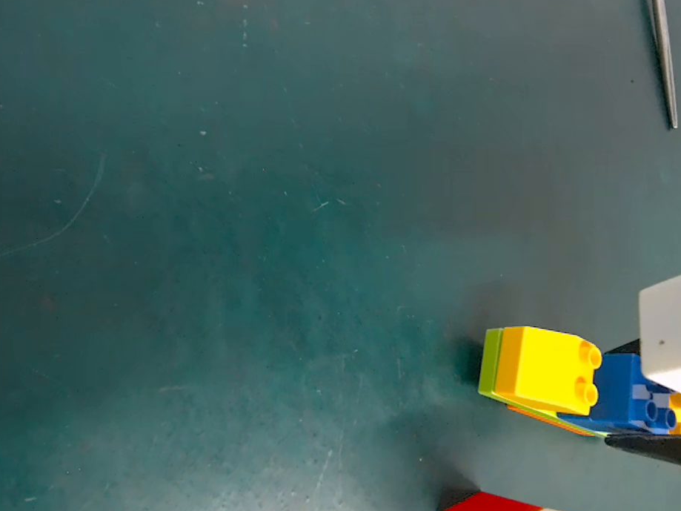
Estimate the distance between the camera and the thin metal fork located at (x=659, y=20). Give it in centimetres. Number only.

42.0

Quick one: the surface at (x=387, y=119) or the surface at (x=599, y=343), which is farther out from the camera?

surface at (x=599, y=343)

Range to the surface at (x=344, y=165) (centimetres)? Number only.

24.3

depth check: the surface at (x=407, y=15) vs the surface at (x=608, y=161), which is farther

surface at (x=608, y=161)

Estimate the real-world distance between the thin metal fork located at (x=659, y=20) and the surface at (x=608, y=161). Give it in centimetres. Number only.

15.1

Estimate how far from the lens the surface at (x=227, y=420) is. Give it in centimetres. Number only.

19.0

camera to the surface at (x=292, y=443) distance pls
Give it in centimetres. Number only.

20.1

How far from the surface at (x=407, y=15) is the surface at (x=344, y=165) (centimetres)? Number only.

9.8

